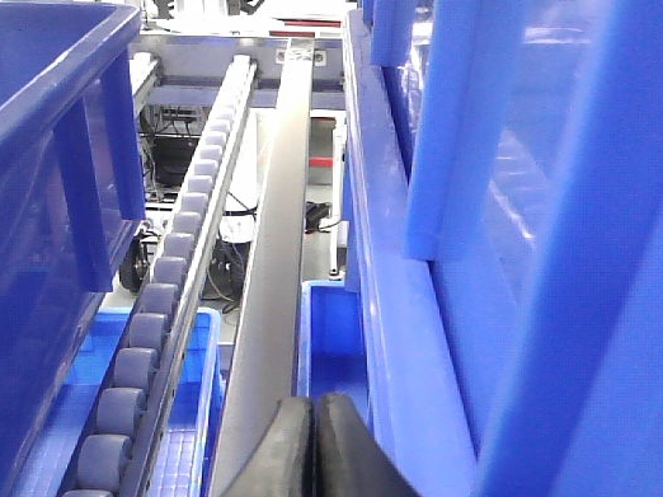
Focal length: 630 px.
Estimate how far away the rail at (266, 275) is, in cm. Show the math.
Real span ≈ 4.5 cm
Edges: (246, 272), (300, 281)
Apparent span = √((300 − 246)² + (281 − 272)²) = 55 px
Distance from the camera = focal length × real span / apparent span = 630 × 4.5 / 55 = 51.5 cm
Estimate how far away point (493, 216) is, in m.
0.20
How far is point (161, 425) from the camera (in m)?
0.41
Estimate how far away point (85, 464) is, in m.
0.35
